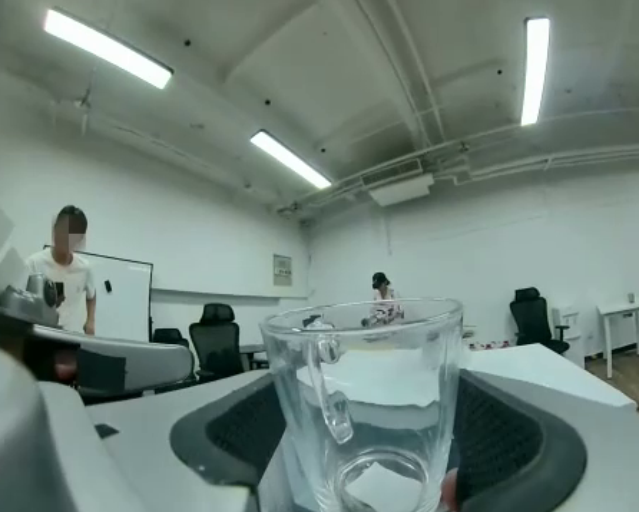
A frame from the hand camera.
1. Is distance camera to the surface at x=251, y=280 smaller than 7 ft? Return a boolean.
false
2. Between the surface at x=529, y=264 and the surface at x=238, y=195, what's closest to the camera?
surface at x=529, y=264
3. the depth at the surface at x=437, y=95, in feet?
6.9
